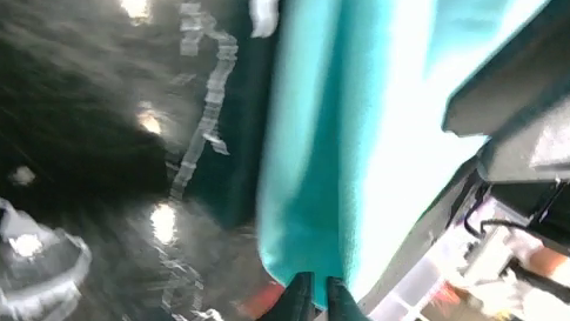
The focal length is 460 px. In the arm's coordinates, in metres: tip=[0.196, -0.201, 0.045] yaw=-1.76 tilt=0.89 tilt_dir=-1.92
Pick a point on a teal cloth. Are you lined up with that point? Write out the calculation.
Teal cloth: at (395, 19)
Spot straight below the gripper: (283, 256)
Error right in the image ≈ 0.036 m
Error up in the image ≈ 0.073 m
Image right, in the arm's axes = (cos(yaw), sin(yaw)) = (cos(-1.76), sin(-1.76)) = (-0.188, -0.982)
Image up, in the arm's axes = (-sin(yaw), cos(yaw)) = (0.982, -0.188)
Move = error right × image right + error up × image up = 0.036 × (-0.188, -0.982) + 0.073 × (0.982, -0.188) = (0.065, -0.049) m
New position = tip + move = (0.196, -0.201) + (0.065, -0.049) = (0.261, -0.250) m
Distance to move = √(0.065² + (-0.049)²) = 0.081 m
Lined up (within 0.02 m)? 0.081 ≥ 0.02, so no
